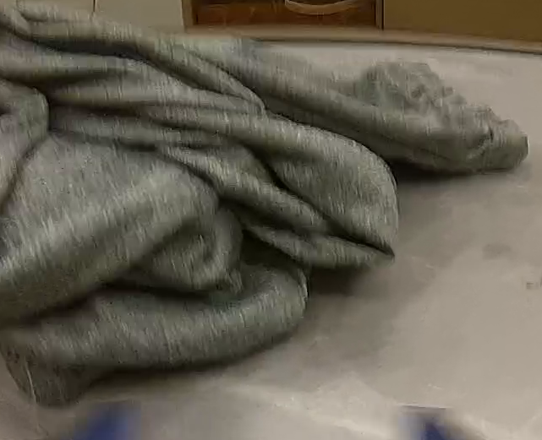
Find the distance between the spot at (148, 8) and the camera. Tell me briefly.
Maybe 1.56 m.
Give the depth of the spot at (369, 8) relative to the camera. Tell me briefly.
Its depth is about 1.51 m.
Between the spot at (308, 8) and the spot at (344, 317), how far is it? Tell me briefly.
That's roughly 1.40 m.
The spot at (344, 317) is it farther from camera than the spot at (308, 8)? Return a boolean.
false
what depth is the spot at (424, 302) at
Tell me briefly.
I'd say 0.27 m.
